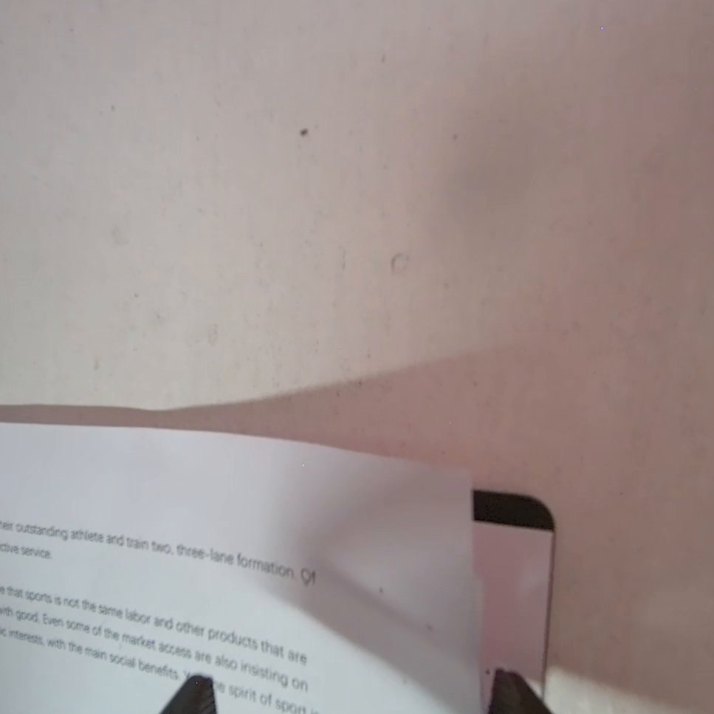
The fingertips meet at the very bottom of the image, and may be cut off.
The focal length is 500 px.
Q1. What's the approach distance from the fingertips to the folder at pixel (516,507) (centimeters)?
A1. 2.2 cm along the approach axis.

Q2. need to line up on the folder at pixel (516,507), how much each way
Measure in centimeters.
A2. Move 3.6 cm right and 2.5 cm up.

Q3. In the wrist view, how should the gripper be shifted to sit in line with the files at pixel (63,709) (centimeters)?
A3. 8.4 cm left and 5.3 cm down in the gripper frame.

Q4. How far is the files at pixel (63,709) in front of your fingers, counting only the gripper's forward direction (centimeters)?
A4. 3.6 cm.

